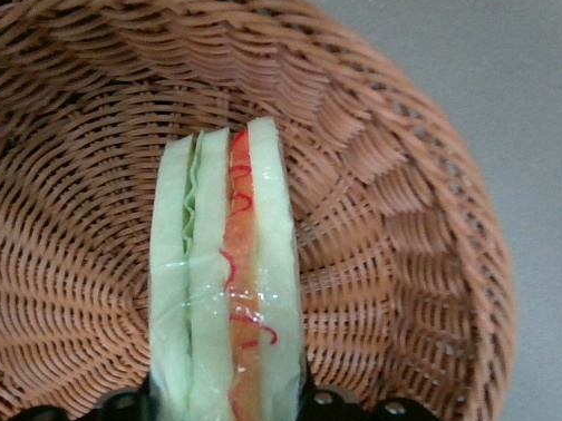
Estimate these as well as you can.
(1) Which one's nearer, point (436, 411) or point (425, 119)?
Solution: Point (425, 119)
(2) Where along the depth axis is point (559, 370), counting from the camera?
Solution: 23.2 centimeters
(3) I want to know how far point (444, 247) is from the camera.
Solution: 16.9 centimeters
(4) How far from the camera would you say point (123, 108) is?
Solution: 19.6 centimeters
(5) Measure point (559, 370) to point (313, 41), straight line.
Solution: 22.0 centimeters
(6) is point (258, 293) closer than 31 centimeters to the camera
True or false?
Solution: True
